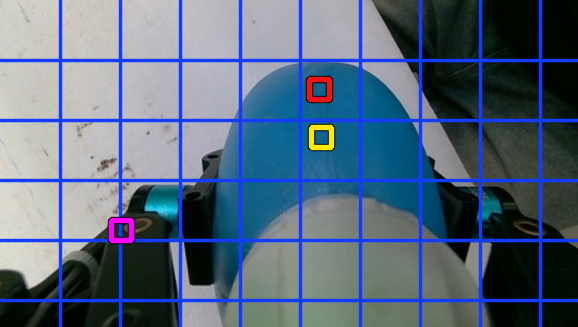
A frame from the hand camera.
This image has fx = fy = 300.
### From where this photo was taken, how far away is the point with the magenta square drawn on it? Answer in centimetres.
7.9 centimetres

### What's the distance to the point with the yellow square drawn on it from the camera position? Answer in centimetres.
8.7 centimetres

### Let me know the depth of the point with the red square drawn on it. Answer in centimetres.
9.7 centimetres

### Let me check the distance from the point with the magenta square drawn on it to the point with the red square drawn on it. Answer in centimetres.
7.2 centimetres

